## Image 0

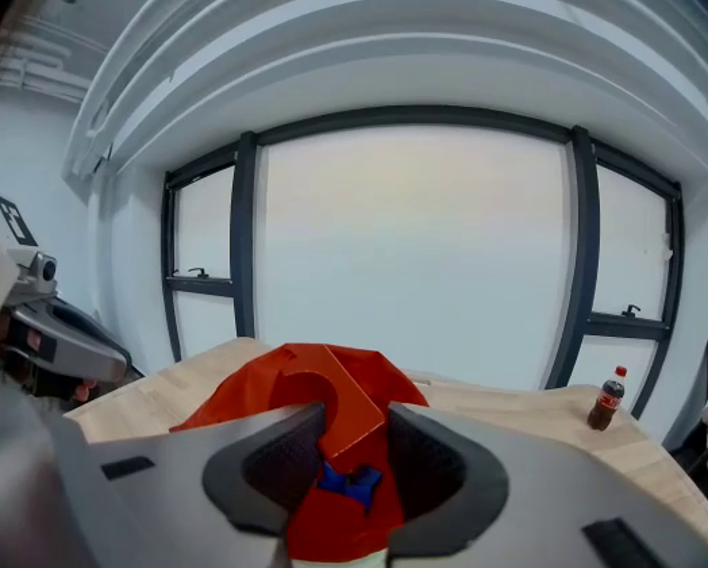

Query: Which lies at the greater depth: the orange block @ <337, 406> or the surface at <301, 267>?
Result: the surface at <301, 267>
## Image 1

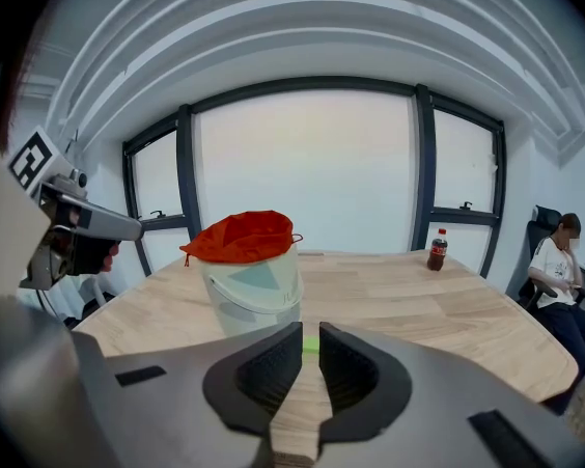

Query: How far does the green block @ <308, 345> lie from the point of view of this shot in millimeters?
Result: 246 mm
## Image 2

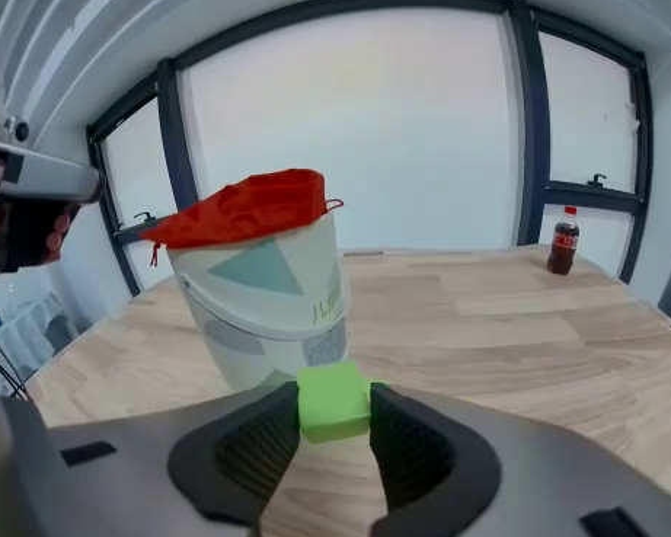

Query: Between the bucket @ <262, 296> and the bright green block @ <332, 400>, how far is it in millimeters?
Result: 97 mm
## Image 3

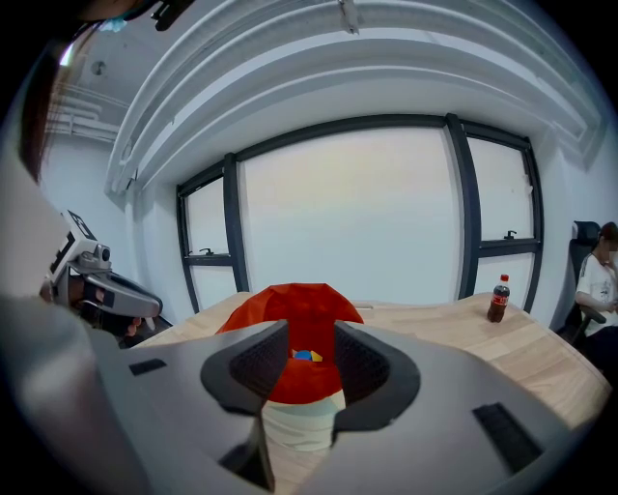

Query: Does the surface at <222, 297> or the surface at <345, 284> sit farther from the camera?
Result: the surface at <222, 297>
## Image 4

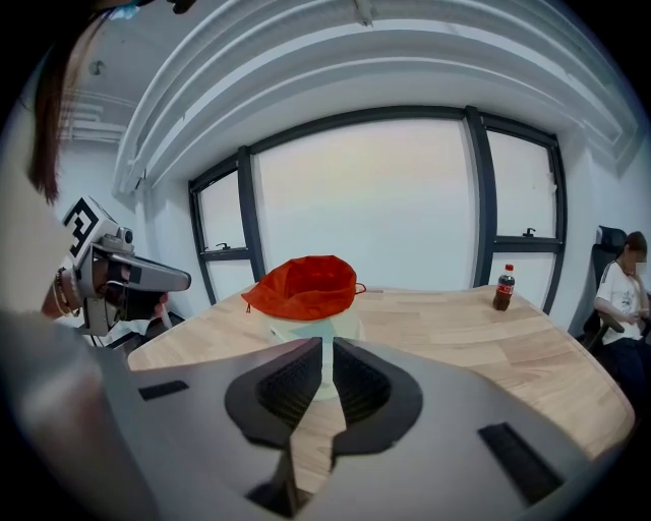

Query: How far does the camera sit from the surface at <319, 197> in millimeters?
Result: 1017 mm
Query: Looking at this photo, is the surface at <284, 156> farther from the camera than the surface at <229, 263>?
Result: nope
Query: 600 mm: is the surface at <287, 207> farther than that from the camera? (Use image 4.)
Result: yep
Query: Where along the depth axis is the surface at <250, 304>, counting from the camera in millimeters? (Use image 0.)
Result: 1103 mm
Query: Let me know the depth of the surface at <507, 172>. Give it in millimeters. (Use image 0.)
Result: 715 mm
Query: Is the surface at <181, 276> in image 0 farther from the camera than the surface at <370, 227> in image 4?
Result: yep
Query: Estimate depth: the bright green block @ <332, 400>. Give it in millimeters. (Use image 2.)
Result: 101 mm
